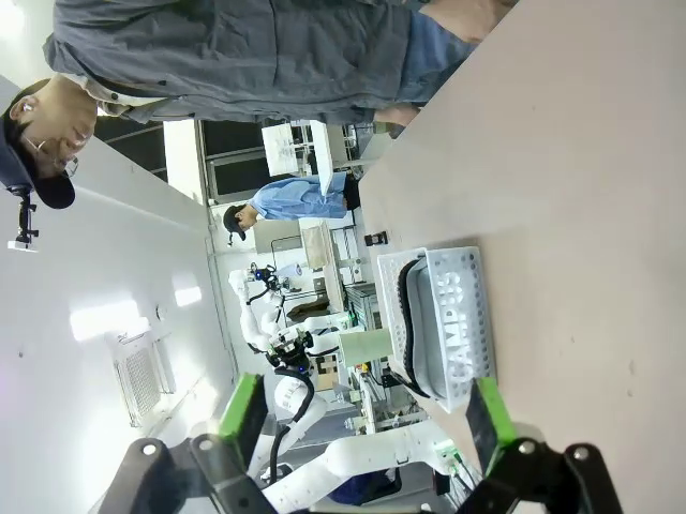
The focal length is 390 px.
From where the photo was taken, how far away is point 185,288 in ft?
12.791

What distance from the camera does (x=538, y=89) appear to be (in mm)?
280

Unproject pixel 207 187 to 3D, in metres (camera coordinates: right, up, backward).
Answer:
(-1.820, 1.023, -4.898)

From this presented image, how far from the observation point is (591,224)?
0.835 ft

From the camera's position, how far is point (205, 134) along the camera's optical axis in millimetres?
4819

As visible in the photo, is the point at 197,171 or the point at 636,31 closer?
the point at 636,31

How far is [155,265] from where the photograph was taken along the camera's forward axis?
10.641 ft

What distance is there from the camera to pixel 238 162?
4.998 metres

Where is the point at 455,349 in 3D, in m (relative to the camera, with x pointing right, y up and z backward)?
(0.137, -0.105, -0.458)

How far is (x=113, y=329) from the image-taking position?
2348 millimetres

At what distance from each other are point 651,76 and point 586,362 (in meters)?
0.230

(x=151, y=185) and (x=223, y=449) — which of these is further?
(x=151, y=185)

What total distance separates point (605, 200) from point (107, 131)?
492.7 centimetres

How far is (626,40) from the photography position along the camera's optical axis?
170 mm

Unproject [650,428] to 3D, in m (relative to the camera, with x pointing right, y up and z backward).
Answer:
(0.222, -0.119, -0.199)

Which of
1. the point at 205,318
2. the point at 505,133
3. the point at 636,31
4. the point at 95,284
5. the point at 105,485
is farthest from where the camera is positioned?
the point at 205,318

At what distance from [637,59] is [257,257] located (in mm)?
4953

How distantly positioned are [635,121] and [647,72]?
0.117ft

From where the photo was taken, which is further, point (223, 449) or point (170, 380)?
point (170, 380)

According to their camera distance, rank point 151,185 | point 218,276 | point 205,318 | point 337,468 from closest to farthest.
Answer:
point 337,468 → point 151,185 → point 205,318 → point 218,276

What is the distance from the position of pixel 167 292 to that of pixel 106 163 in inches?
54.92

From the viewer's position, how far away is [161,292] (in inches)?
128.72

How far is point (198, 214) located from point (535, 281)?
15.901 ft
